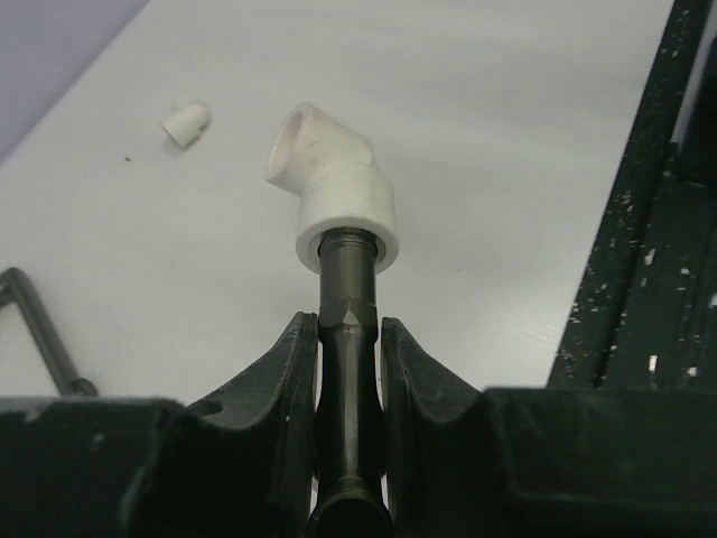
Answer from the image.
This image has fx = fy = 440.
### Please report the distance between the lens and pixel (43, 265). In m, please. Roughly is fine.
Approximately 0.49 m.

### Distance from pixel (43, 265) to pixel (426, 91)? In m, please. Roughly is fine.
roughly 0.47 m

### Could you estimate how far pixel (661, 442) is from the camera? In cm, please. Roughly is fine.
Depth: 3 cm.

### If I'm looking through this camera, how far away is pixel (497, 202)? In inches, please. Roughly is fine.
Roughly 17 in from the viewpoint.

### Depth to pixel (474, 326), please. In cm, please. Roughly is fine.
That's 38 cm.

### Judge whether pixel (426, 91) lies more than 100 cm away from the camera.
no

